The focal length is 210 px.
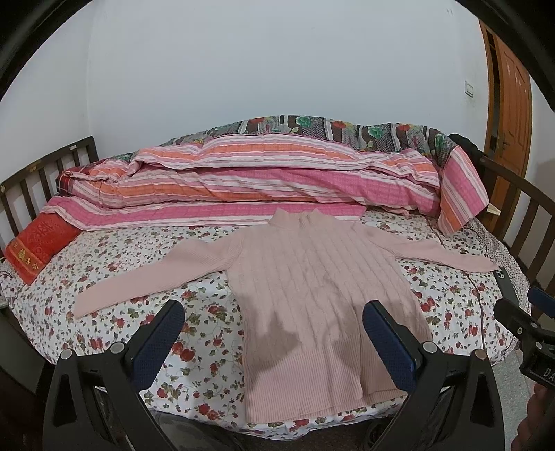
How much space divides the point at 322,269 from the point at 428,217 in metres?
0.557

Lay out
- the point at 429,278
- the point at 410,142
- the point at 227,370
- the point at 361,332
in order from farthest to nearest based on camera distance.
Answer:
the point at 410,142, the point at 429,278, the point at 361,332, the point at 227,370

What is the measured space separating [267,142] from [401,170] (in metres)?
0.449

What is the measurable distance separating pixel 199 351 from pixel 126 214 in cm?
59.6

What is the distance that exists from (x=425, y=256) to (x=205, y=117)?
36.65 inches

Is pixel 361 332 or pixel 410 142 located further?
pixel 410 142

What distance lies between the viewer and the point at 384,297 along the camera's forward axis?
1.146 ft

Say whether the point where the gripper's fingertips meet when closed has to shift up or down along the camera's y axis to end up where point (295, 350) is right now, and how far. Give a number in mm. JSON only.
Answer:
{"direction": "down", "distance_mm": 128}

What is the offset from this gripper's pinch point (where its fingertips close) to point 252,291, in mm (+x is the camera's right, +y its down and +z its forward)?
(-39, 55, 247)

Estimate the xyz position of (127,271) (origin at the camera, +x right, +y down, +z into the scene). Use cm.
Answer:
(-34.6, 7.1, 41.5)

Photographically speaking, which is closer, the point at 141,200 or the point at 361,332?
the point at 361,332

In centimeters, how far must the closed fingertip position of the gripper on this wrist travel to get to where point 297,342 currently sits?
20.9

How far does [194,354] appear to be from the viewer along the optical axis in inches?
11.10

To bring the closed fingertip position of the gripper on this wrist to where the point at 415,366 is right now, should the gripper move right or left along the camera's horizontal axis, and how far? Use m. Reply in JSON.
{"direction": "right", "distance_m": 0.052}

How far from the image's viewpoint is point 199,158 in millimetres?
592

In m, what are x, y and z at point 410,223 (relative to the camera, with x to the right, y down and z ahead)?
(0.461, -0.062, 0.614)

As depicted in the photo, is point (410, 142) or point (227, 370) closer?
point (227, 370)

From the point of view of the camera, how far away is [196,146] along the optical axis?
0.645 m

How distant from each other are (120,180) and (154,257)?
42.1 cm

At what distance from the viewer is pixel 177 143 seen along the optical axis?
0.703 meters

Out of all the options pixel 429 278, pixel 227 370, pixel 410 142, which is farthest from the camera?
pixel 410 142

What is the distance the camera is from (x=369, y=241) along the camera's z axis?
1.685 feet

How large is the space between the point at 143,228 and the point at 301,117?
25.89 inches

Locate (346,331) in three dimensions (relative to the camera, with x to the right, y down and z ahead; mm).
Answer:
(115, 144, 305)

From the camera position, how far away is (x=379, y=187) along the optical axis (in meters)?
0.601

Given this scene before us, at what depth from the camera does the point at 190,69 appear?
0.644 metres

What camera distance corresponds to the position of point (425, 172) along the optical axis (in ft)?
1.896
